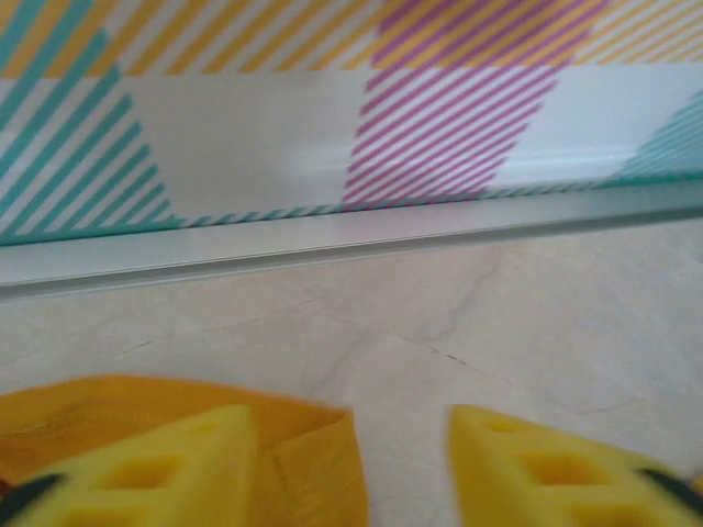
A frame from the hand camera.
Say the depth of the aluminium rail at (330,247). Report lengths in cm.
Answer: 22cm
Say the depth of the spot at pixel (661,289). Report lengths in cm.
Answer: 23cm
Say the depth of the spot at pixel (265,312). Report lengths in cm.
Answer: 19cm
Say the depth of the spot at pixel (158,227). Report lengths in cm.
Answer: 22cm
